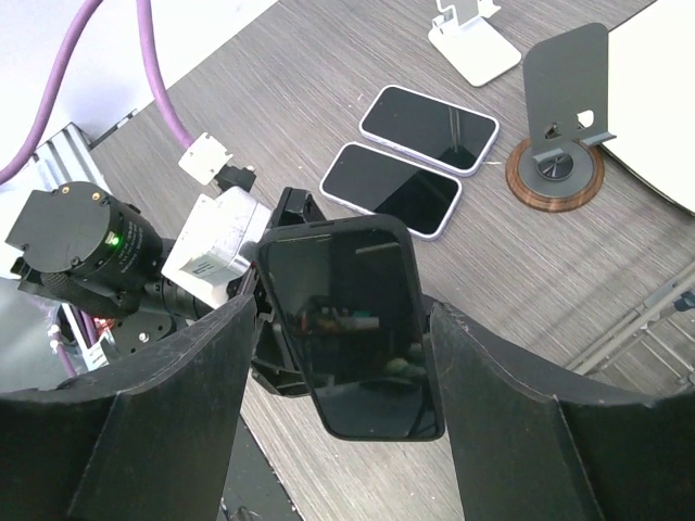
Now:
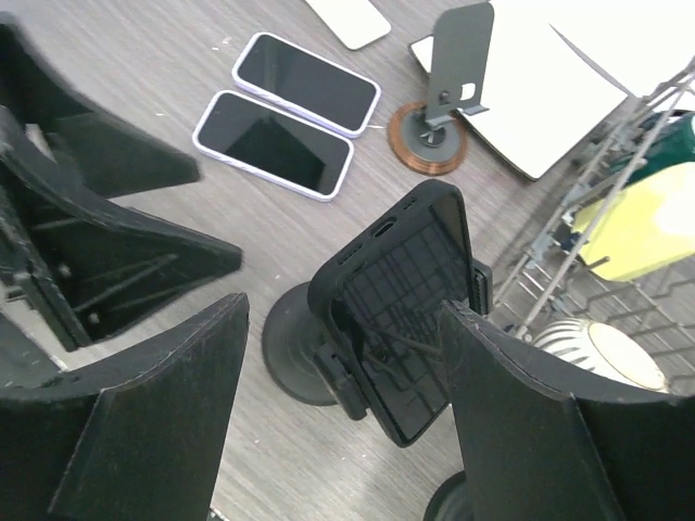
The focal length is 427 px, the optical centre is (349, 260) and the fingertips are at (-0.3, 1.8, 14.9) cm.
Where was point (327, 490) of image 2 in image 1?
[391, 518]
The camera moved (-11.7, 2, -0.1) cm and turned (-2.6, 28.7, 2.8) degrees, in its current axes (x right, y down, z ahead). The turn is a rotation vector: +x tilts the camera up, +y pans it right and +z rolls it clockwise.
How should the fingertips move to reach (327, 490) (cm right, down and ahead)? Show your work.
Same point in image 1: (391, 518)
Lens distortion: small
Corrected for the turn = (391, 518) rotated by (2.6, -28.7, -2.8) degrees = (182, 512)
Shift in x = 182 - 327 = -145 px
Pixels from centre = 182 - 349 = -167 px
Depth = (focal length * move right - pixels from centre * move ahead) / shift = (427 * (-11.7) - (-167) * (-0.1)) / (-145) = (-4995.9 - 16.7) / (-145) = -5012.6 / (-145) = 34.6 cm
Right of the camera ≈ -1.8 cm
Down from the camera ≈ 18.8 cm
From the fingertips = (right, down, depth) - fingertips = (-1.8, 18.8, 34.6) - (-0.3, 1.8, 14.9) = (-1.5, 17.0, 19.7) cm
Between the fingers? no
